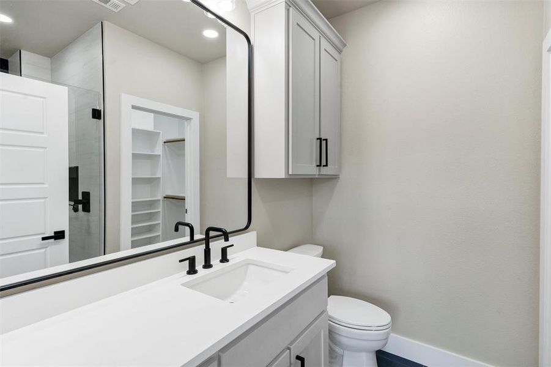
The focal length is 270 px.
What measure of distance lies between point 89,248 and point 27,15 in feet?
2.43

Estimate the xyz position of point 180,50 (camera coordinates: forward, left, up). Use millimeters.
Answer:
(1258, 441, 615)

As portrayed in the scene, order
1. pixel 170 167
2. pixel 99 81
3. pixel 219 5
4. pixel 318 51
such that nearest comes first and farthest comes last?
1. pixel 99 81
2. pixel 170 167
3. pixel 219 5
4. pixel 318 51

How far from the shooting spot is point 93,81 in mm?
933

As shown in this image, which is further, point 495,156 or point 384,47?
point 384,47

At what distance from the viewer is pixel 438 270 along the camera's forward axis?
1.82m

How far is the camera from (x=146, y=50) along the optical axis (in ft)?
3.68

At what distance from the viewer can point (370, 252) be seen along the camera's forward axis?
207 centimetres

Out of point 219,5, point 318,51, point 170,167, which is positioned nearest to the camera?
point 170,167

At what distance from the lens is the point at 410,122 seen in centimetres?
190

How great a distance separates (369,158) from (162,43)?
1548 millimetres

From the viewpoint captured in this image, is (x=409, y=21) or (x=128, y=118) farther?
(x=409, y=21)

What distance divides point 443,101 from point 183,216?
1758 mm

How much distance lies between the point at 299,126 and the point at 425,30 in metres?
1.17

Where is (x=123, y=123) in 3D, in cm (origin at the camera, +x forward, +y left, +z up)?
(102, 57, 23)

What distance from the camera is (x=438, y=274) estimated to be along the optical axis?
182 cm

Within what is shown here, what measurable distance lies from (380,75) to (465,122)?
2.16 ft

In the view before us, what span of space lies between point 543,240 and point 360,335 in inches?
43.0

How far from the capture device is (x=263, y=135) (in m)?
1.57

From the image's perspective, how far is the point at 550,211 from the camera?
4.41 ft

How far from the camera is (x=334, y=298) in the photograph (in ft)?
6.24

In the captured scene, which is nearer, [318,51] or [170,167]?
[170,167]

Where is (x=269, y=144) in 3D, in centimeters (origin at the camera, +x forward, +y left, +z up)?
(154, 3, 22)
